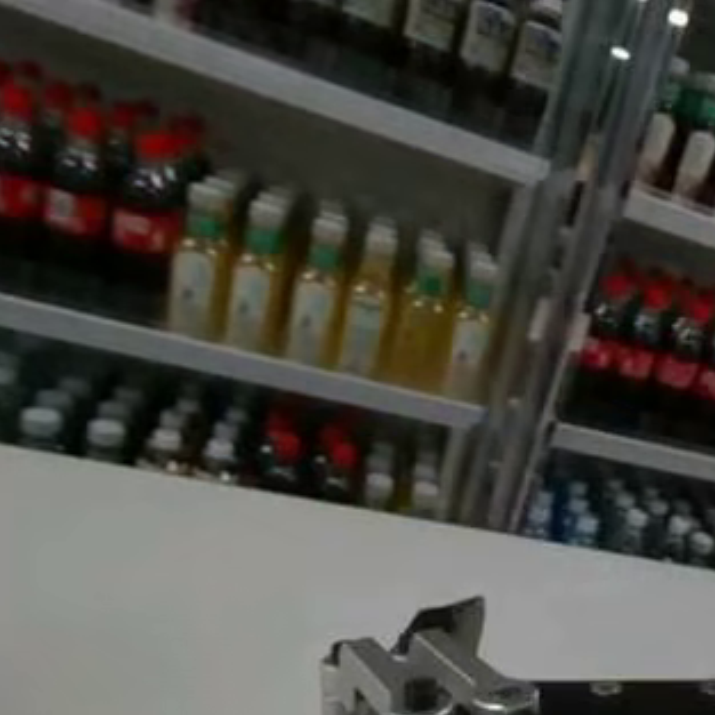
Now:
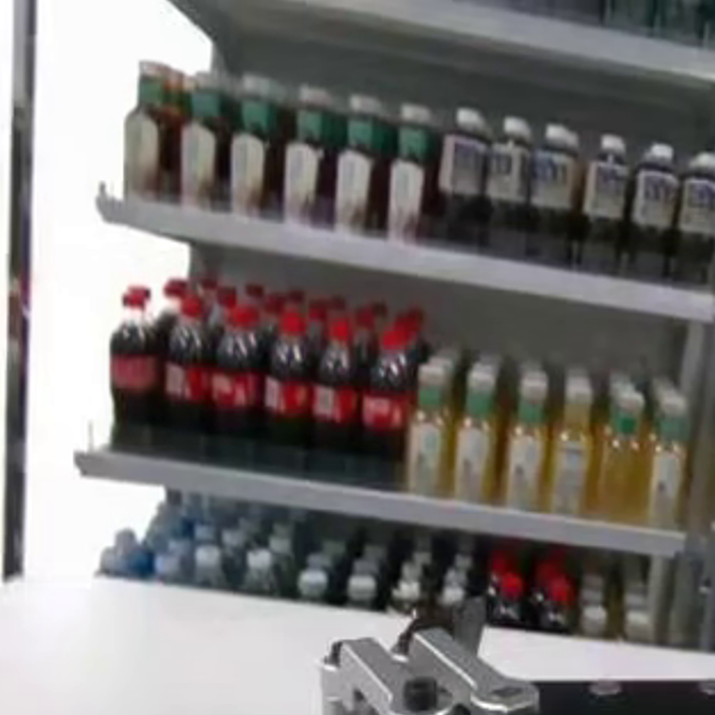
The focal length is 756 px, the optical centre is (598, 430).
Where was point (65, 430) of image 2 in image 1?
out of view
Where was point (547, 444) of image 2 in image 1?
[340, 294]
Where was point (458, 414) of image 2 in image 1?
[235, 247]
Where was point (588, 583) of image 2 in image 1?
[376, 450]
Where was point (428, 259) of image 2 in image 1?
[207, 52]
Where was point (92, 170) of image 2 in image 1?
out of view
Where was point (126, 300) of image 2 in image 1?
out of view
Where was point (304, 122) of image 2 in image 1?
out of view
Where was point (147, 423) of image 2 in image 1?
out of view
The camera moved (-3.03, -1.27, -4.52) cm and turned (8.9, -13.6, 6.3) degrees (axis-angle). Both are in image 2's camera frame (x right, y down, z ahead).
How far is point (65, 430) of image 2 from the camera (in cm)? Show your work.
Match in image 1: out of view, so can't triangulate
Depth by eye ≈ 169.0 cm
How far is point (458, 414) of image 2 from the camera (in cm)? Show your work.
Match in image 1: (235, 247)
Lens distortion: small
With the camera's turn undone = (235, 247) rotated by (-8.9, 13.6, -6.3) degrees = (432, 405)
Disparity in x = 432 - 458 = -26 px
Pixels from centre = 432 - 598 = -166 px
Depth = (focal length * move right - pixels from centre * move ahead) / disparity = (756 * (-3.03) - (-166) * (-4.52)) / (-26) = (-2290.68 - 750.32) / (-26) = -3041 / (-26) = 117.0 cm
